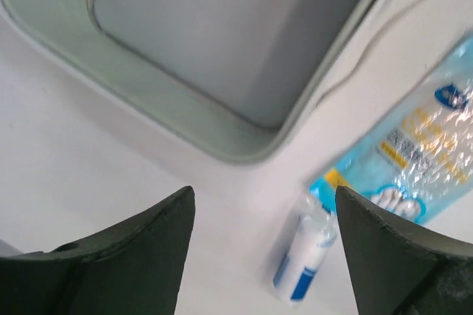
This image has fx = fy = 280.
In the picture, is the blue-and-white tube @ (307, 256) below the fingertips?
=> yes
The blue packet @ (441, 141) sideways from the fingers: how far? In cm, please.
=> right: 13.4 cm
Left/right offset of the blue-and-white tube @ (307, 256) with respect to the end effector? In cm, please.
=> right: 3.6 cm
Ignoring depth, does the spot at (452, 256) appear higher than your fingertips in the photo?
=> no
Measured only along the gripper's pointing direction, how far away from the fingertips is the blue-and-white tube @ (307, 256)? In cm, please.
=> approximately 1.1 cm
